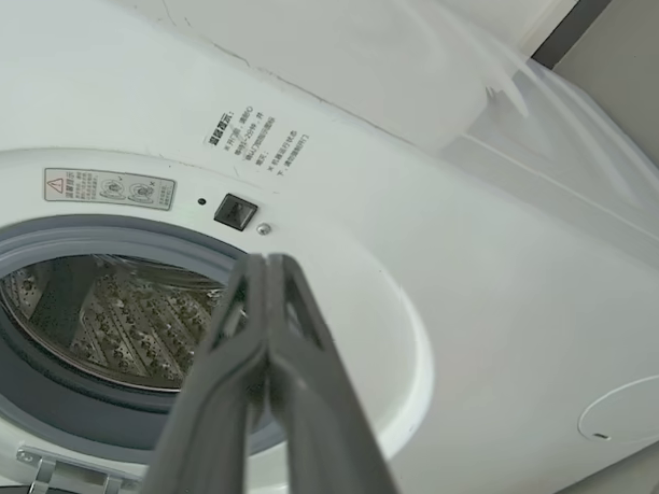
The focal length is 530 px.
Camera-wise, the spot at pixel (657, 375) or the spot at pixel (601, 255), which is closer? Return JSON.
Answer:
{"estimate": "spot at pixel (601, 255)"}
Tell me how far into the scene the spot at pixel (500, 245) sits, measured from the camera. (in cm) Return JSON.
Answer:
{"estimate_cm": 34}
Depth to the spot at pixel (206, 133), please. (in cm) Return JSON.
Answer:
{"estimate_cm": 27}
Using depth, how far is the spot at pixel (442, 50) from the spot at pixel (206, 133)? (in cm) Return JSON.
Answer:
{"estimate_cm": 32}
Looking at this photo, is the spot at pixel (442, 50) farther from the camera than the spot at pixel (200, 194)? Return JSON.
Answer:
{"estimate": true}
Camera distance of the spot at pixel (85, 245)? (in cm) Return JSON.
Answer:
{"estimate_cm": 34}
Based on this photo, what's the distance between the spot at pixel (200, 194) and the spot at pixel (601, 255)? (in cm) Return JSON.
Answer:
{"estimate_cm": 25}
